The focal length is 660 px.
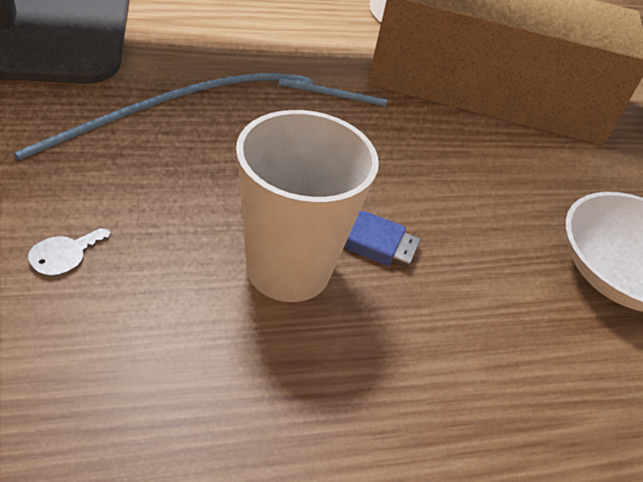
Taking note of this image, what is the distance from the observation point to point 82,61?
1.614 ft

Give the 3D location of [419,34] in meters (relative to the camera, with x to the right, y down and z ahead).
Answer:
(0.075, -0.158, 0.504)

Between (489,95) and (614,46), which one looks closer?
(614,46)

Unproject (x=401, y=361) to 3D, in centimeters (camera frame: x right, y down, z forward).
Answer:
(4.4, 6.6, 36.0)

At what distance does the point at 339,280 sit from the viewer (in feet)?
1.290

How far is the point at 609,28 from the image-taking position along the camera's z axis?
50.6 centimetres

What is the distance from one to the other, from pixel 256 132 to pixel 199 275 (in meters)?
0.092

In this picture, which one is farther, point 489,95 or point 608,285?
point 489,95

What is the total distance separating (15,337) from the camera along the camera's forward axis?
0.335 metres

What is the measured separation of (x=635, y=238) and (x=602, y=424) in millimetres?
153

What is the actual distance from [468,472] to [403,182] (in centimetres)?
21.2

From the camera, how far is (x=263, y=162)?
1.182ft

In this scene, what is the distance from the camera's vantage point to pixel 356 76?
552mm

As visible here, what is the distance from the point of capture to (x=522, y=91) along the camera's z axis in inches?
20.38

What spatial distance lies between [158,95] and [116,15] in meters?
0.111

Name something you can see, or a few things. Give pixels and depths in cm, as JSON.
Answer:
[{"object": "plug", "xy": [382, 240], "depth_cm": 40.6}, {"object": "key", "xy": [63, 254], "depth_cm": 37.1}, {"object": "cup", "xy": [294, 224], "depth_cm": 32.0}]

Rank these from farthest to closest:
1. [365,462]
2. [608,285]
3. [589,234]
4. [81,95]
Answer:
[81,95] > [589,234] > [608,285] > [365,462]

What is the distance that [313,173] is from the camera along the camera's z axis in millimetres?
375
